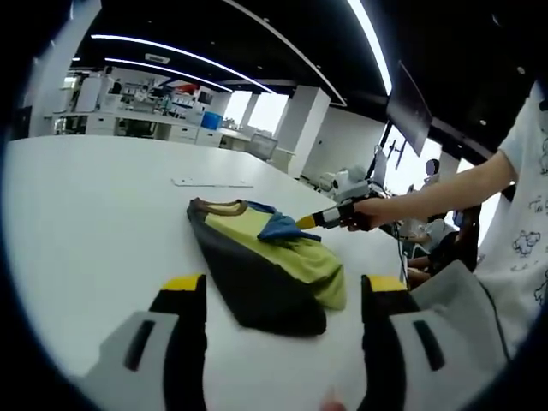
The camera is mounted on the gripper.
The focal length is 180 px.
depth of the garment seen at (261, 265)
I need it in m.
approximately 0.244m
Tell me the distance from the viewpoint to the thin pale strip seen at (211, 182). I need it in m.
approximately 0.542m
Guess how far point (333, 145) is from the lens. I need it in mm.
approximately 5164mm
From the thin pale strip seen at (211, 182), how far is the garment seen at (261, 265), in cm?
approximately 38.5cm
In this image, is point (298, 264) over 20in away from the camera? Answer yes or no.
no
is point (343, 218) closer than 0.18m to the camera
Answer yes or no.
no
